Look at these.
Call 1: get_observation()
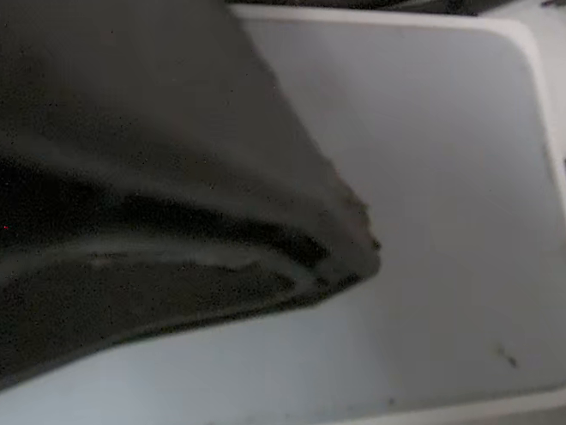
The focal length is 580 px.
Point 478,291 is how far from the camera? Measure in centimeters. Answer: 9.6 cm.
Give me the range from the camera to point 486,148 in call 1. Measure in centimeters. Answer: 10.3 cm.
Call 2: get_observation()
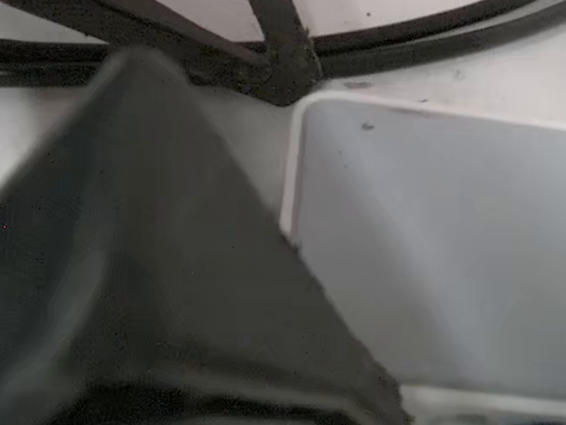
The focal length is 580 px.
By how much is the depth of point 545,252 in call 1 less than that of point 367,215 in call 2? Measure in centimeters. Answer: 2.3 cm.
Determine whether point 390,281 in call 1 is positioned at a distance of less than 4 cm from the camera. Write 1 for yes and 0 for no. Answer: 0
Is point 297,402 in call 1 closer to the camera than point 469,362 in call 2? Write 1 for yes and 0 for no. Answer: 1
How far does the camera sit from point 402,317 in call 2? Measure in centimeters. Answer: 11.2 cm.
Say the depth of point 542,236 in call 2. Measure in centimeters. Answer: 12.3 cm.
